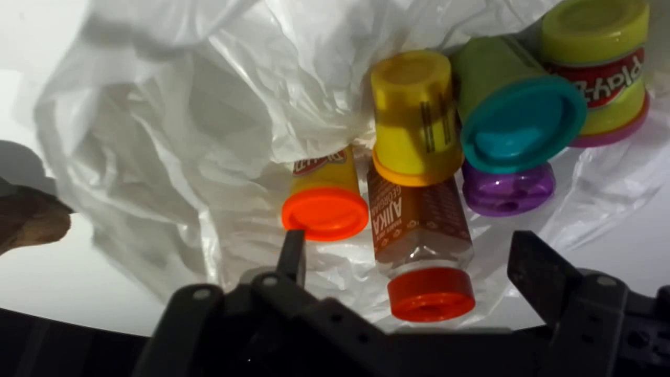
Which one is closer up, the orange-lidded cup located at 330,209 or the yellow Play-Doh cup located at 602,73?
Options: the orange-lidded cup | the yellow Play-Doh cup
the yellow Play-Doh cup
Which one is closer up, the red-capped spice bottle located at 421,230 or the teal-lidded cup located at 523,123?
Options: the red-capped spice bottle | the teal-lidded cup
the teal-lidded cup
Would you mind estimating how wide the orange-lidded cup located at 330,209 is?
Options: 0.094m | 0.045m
0.045m
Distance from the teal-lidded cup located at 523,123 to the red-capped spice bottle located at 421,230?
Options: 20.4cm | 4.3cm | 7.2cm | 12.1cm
7.2cm
